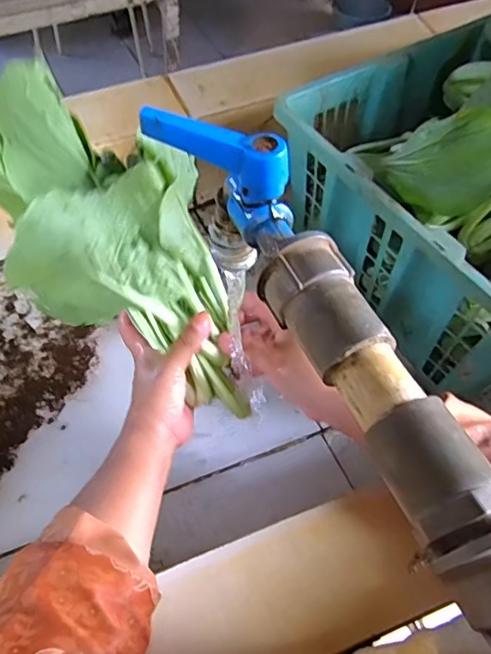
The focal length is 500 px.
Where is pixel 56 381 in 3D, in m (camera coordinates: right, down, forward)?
(-0.234, 0.069, 0.584)

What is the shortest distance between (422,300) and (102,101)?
0.48 meters

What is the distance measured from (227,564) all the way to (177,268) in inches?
9.18

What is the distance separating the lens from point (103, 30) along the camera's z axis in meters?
2.50

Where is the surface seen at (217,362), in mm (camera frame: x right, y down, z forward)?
(-26, 33, 428)

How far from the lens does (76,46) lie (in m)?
2.47

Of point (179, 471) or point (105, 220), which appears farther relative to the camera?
point (179, 471)

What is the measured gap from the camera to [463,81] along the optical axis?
63.3cm

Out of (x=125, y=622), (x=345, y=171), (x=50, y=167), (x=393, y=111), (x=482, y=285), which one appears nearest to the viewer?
(x=125, y=622)

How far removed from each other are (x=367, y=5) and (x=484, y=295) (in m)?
2.44

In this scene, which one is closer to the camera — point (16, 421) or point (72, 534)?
point (72, 534)

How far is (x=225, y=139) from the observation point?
24.5cm

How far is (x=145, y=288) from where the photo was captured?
39.0 cm

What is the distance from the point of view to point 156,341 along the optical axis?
42.3cm

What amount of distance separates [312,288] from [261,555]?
8.86 inches

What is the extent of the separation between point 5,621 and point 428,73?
70.6 centimetres

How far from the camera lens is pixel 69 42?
96.09 inches

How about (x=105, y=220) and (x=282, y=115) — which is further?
(x=282, y=115)

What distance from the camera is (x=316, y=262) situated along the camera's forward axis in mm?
224

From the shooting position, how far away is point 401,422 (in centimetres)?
18.0

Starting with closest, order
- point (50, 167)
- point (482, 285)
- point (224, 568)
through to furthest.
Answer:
point (224, 568)
point (50, 167)
point (482, 285)

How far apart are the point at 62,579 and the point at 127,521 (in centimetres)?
5.8

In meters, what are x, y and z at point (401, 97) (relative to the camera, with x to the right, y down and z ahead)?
(0.183, -0.272, 0.671)
